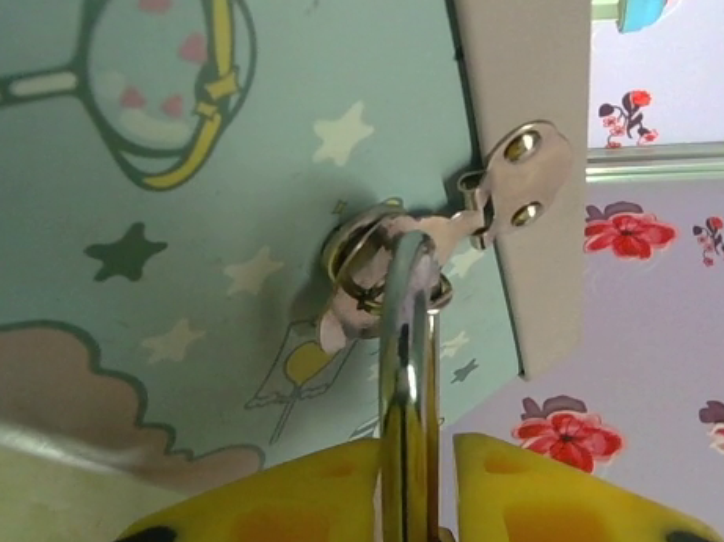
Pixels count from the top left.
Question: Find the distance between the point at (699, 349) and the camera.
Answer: Around 694 millimeters

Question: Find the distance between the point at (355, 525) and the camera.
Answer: Around 68 millimeters

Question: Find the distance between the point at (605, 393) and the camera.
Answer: Around 703 millimeters

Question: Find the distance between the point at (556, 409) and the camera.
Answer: Around 710 millimeters

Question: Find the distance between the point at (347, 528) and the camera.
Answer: Around 67 millimeters

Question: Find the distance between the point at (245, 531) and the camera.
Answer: Around 71 millimeters

